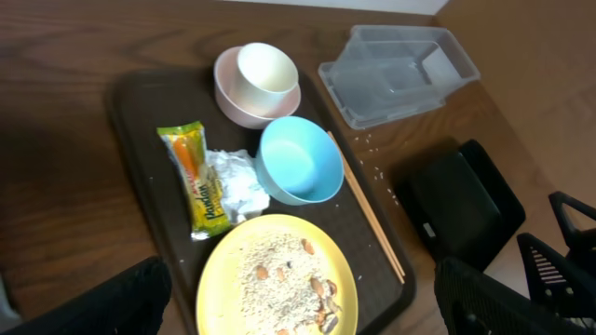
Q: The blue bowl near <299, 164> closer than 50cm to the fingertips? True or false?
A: true
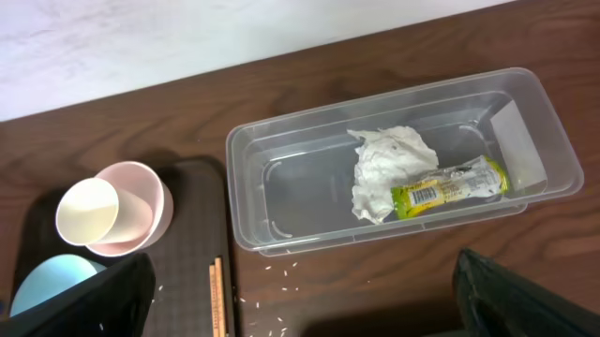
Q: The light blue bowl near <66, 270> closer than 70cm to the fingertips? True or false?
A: true
